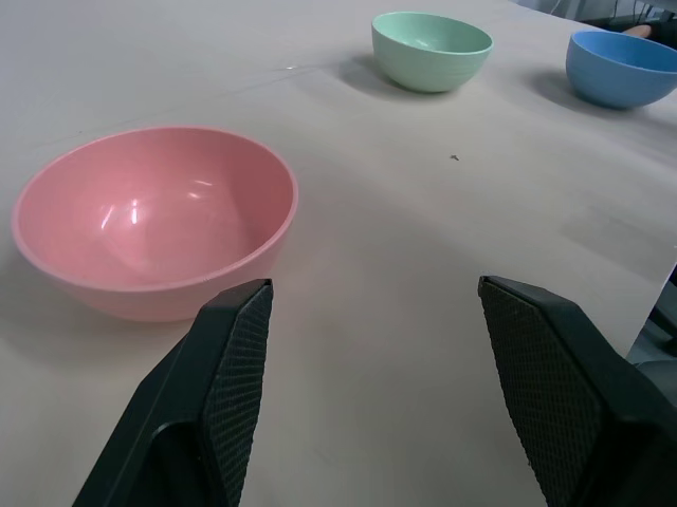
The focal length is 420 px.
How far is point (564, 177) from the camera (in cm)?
35.2
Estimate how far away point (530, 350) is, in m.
0.076
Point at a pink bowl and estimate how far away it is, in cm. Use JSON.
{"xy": [153, 217], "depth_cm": 25.3}
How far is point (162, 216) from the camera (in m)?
0.254
